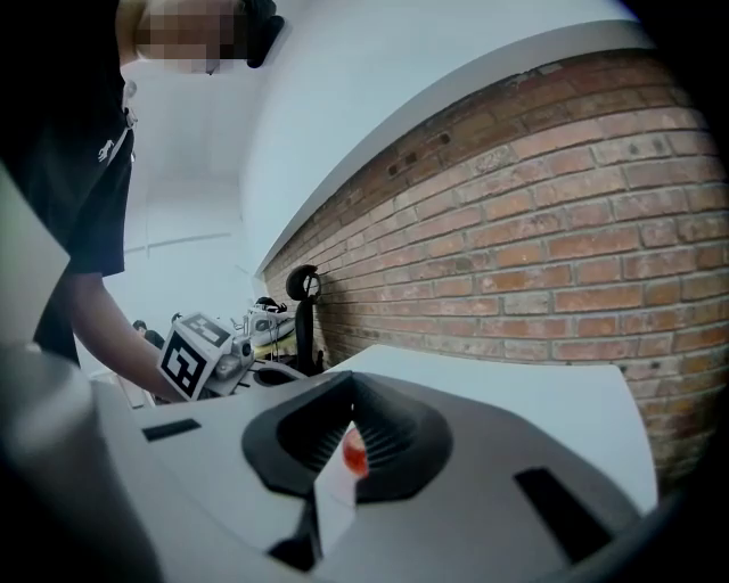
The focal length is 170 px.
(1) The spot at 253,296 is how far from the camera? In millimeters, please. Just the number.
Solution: 2096
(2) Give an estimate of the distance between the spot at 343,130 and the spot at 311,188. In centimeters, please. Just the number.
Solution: 25.6
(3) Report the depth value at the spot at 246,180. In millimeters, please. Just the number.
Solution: 1591
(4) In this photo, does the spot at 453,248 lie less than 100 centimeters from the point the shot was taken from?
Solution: yes
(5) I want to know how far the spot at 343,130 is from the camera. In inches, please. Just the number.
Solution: 16.7
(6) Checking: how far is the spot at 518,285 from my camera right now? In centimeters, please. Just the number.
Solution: 31.9
